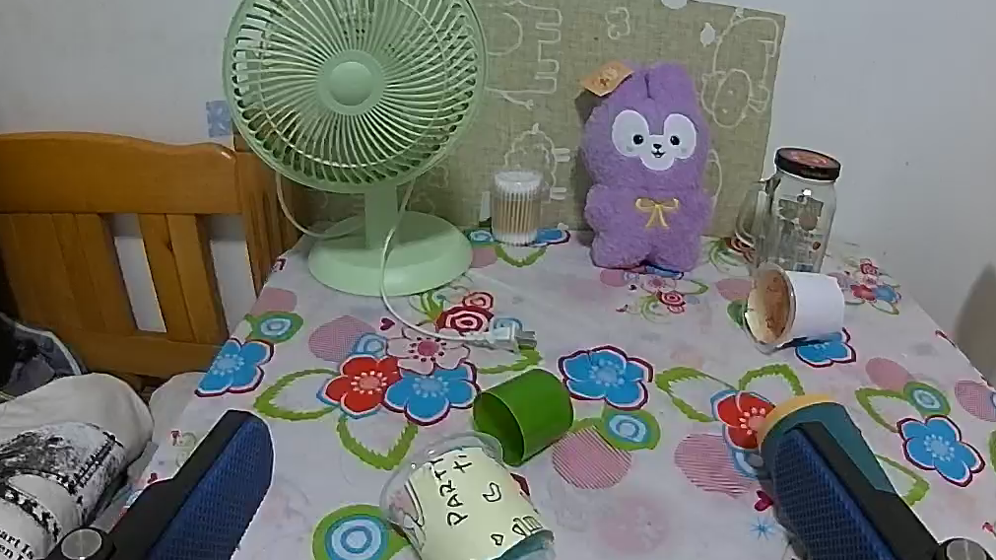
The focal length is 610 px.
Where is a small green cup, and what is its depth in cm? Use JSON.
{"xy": [526, 410], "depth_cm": 36.6}
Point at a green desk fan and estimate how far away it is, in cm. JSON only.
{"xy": [357, 50], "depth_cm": 43.5}
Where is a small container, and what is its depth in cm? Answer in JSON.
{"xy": [800, 219], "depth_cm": 57.9}
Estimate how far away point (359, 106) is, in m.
0.451
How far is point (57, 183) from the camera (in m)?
0.640
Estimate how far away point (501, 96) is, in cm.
66.9
